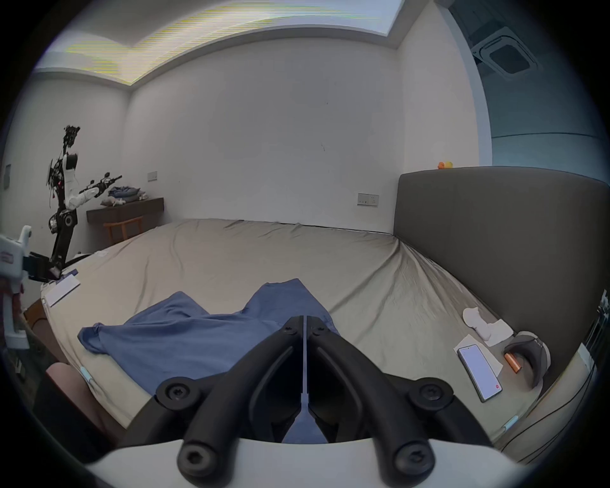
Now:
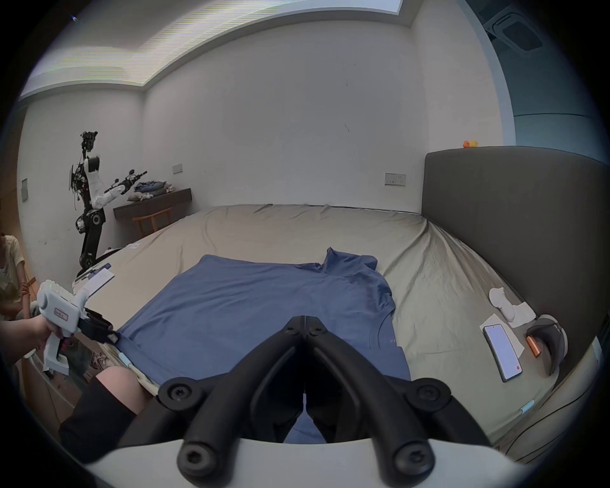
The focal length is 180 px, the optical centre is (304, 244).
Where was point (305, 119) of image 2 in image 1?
[282, 136]
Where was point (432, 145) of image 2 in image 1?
[407, 167]
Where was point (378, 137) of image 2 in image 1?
[354, 157]
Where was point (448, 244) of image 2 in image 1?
[419, 265]
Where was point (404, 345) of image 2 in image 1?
hidden
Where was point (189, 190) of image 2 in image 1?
[161, 199]
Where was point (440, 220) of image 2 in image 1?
[412, 241]
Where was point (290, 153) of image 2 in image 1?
[265, 169]
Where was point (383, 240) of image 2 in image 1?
[353, 262]
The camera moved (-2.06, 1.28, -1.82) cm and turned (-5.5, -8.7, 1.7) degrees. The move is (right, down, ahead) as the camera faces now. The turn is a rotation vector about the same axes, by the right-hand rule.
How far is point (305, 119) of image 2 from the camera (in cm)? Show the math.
Match in image 1: (282, 136)
Lens distortion: too large to triangulate
Depth by eye ~ 122.3 cm
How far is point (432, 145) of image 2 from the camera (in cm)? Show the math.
Match in image 1: (407, 167)
Lens distortion: too large to triangulate
Depth by eye ~ 103.6 cm
